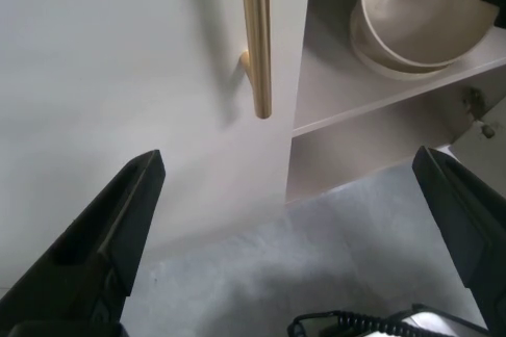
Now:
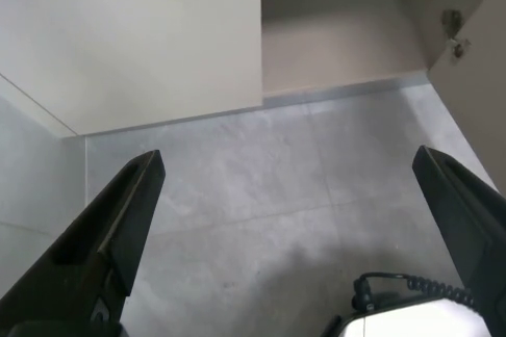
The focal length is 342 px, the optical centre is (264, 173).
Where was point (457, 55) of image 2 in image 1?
[487, 136]
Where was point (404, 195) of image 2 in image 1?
[448, 275]
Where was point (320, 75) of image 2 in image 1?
[338, 171]
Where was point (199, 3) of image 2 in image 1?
[220, 177]
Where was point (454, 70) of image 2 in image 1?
[483, 146]
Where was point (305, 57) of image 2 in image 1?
[318, 153]
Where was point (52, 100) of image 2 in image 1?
hidden
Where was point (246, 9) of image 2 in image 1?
[272, 165]
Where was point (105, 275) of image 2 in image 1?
on the gripper
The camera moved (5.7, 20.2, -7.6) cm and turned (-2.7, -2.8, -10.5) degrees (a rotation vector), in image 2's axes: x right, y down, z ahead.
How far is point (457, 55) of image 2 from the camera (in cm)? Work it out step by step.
Same point in image 1: (487, 136)
Lens distortion: small
With the camera's turn undone = (487, 136) rotated by (2.7, 2.8, 10.5) degrees = (517, 163)
Disparity in y = 163 − 55 = 108 px
Pixels from centre = 163 − 173 = -10 px
Depth = (focal length × move down − pixels from centre × move ahead) / disparity = (342 × 20.2 − (-10) × (-7.6)) / 108 = (6908.4 − 76) / 108 = 6832.4 / 108 = 63.3 cm
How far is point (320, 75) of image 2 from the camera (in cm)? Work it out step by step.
Same point in image 1: (338, 171)
Lens distortion: small
With the camera's turn undone = (338, 171) rotated by (2.7, 2.8, 10.5) degrees = (356, 170)
Disparity in y = 170 − 75 = 95 px
Pixels from centre = 170 − 173 = -3 px
Depth = (focal length × move down − pixels from centre × move ahead) / disparity = (342 × 20.2 − (-3) × (-7.6)) / 95 = (6908.4 − 22.8) / 95 = 6885.6 / 95 = 72.5 cm
